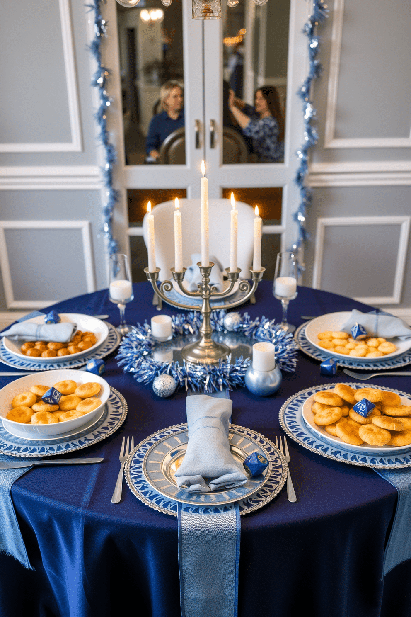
Can u tell how long the stemmed glass with white candle located at (x=120, y=287) is
[a] 0.12 m
[b] 0.06 m
[c] 0.22 m
[d] 0.42 m
Answer: c
Can u tell how long the tinsel wreath on table located at (x=204, y=373) is
[a] 0.69 m
[b] 0.43 m
Answer: b
Can u tell how long the decorative blue and white plate located at (x=210, y=499) is
[a] 0.47 m
[b] 0.31 m
[c] 0.72 m
Answer: b
I'm about to grab the stemmed glass with white candle located at (x=120, y=287). How wide is it?
[a] 0.06 m
[b] 0.13 m
[c] 0.09 m
Answer: a
